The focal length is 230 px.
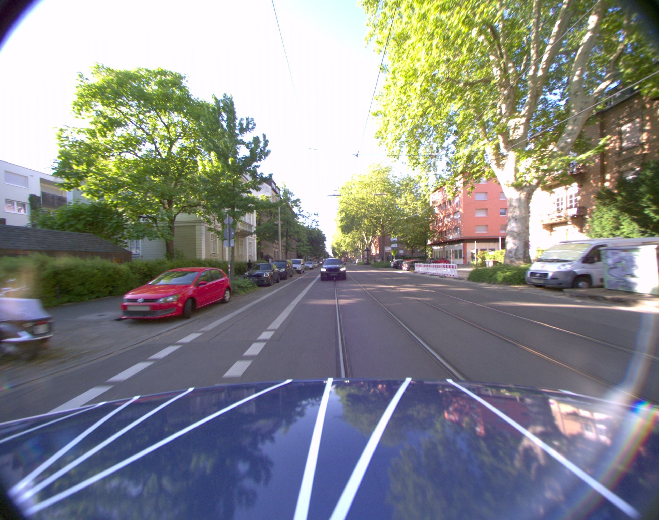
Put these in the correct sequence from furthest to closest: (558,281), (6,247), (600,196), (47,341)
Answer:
1. (600,196)
2. (558,281)
3. (6,247)
4. (47,341)

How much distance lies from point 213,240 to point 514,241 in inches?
911

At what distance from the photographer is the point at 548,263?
10614 millimetres

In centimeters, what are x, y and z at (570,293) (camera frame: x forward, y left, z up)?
(898, -930, -121)

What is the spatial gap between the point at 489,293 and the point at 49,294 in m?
17.0

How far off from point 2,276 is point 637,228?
27992mm

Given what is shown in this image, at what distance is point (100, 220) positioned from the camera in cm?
1408

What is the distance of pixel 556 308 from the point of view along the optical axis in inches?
295

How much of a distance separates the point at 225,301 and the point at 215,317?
5.04 ft

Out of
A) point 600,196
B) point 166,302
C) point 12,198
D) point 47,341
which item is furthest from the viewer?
point 12,198

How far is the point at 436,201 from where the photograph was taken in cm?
4952

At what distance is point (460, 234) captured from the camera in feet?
134

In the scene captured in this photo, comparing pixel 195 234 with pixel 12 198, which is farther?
pixel 12 198

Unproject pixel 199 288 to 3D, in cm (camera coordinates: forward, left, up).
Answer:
(775, 438, -85)

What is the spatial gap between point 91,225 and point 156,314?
1262 centimetres

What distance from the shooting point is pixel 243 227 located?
25.0 m

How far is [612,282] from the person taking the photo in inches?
310

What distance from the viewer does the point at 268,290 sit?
46.0 ft

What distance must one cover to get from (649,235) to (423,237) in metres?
32.0

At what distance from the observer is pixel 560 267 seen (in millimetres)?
9880

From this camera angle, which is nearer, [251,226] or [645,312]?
[645,312]

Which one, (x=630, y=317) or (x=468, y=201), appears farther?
(x=468, y=201)

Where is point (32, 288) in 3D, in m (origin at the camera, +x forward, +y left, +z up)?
(6.96, 8.97, -0.79)
